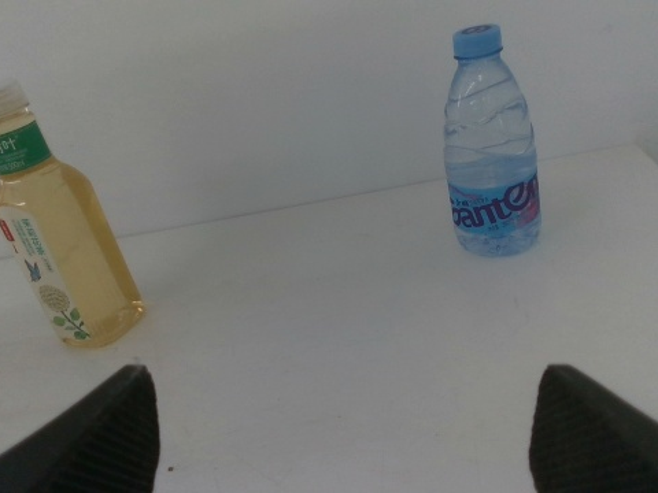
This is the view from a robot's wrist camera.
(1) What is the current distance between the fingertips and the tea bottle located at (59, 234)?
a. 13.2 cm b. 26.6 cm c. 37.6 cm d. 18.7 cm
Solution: c
